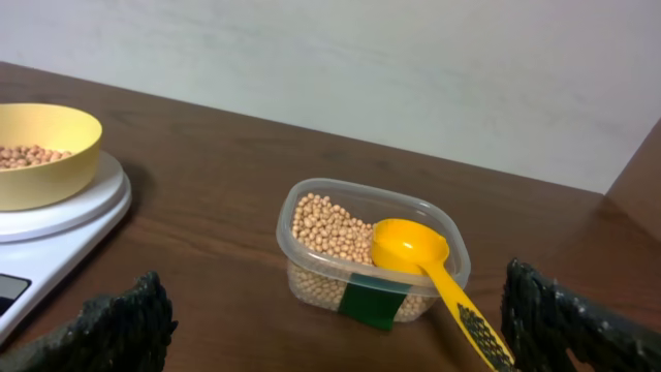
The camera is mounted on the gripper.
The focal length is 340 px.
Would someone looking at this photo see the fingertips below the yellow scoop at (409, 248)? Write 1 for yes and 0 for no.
1.
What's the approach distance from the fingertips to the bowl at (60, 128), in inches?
Roughly 9.3 in.
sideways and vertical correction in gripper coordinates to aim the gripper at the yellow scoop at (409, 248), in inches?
2.7 in to the right, 3.8 in down.
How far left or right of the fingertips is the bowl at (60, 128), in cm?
25.6 cm to the left.
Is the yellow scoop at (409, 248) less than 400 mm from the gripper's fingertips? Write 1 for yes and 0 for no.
1
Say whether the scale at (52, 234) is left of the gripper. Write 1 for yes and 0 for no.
1
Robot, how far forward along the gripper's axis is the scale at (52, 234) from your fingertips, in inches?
Roughly 6.0 in.
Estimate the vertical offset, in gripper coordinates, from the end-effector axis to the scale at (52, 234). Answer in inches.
3.0 in down.
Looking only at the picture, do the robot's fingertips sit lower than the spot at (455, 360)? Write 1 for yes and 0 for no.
0.
